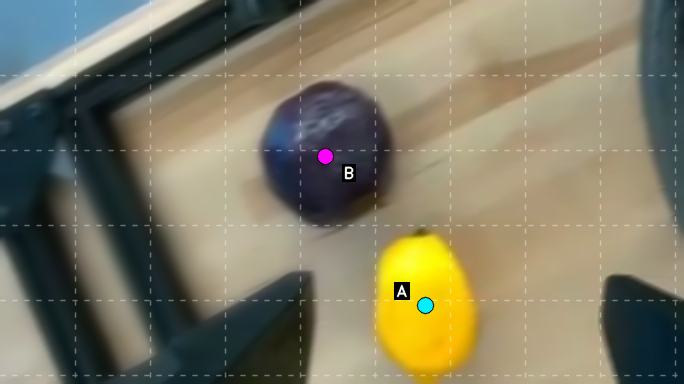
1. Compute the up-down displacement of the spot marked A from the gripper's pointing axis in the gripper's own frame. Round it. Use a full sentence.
To line the gripper up with the spot marked A in its own frame, it must move 8 cm down.
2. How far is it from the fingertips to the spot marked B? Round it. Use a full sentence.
The distance from the fingertips to the spot marked B is 16 cm.
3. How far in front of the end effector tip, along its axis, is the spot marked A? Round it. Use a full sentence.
The along-axis distance from the fingertips to the spot marked A works out to 13 cm.
